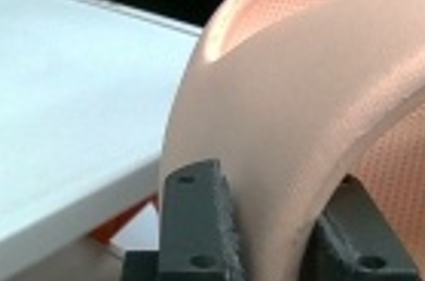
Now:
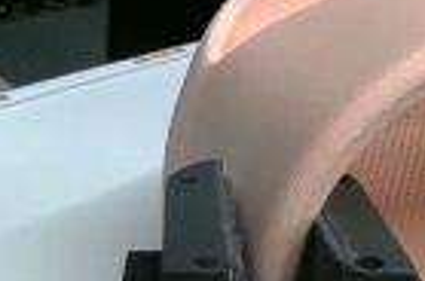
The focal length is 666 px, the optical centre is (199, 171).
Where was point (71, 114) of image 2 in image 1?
out of view
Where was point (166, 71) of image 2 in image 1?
out of view
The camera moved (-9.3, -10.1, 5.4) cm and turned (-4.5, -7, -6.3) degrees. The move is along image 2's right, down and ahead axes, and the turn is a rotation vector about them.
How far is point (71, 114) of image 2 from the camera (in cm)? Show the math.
Same point in image 1: out of view, so can't triangulate
Depth ≈ 28.5 cm
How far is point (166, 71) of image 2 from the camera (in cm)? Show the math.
Same point in image 1: out of view, so can't triangulate
Depth ≈ 33.3 cm
